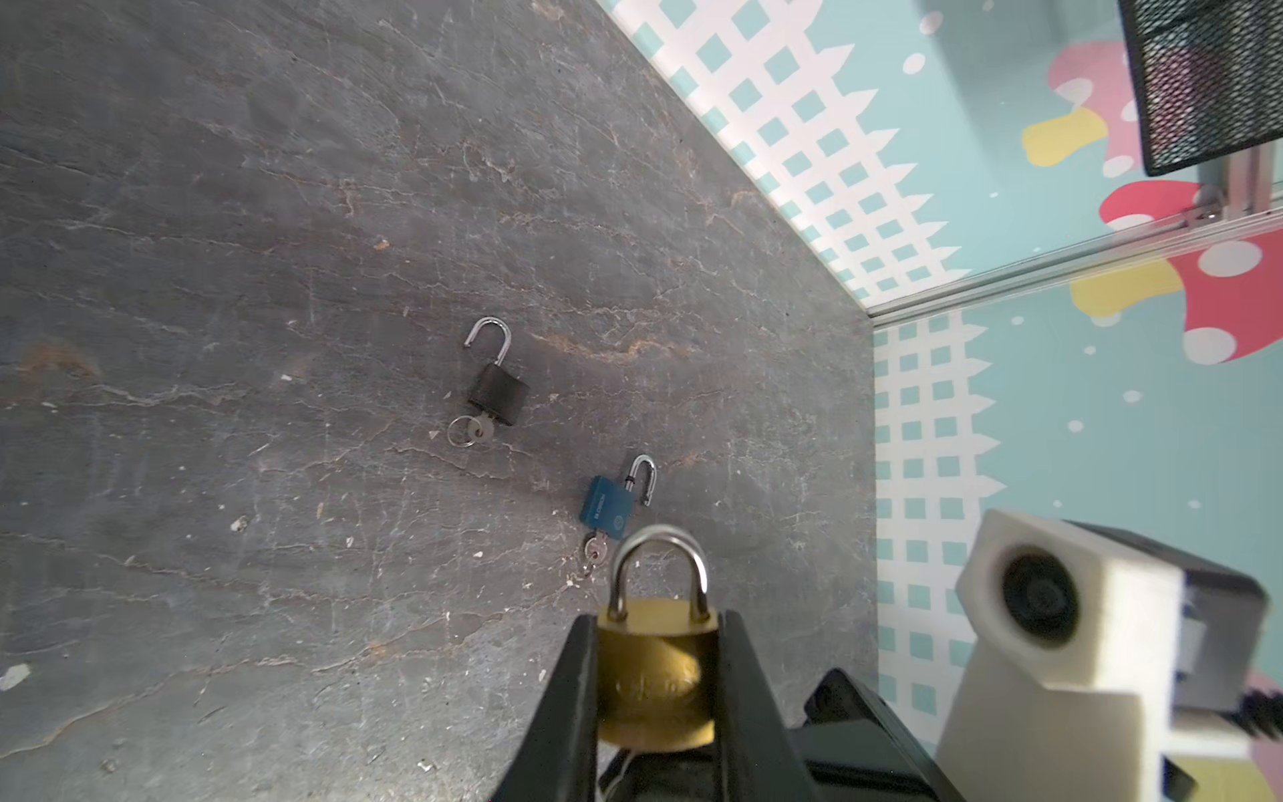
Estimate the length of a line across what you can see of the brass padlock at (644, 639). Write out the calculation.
Actual size ≈ 2.2 cm
Edges: (599, 640), (716, 638)
Apparent size = √((716 - 599)² + (640 - 638)²) = 117 px
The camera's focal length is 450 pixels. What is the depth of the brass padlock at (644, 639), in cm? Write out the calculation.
Depth = focal length × actual size / apparent size = 450 × 2.2 / 117 = 8.5 cm
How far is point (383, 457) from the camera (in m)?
0.256
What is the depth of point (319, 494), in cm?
23.3
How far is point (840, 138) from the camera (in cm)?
57.3
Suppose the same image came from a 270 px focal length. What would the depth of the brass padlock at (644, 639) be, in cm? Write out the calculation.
Depth = focal length × actual size / apparent size = 270 × 2.2 / 117 = 5.1 cm
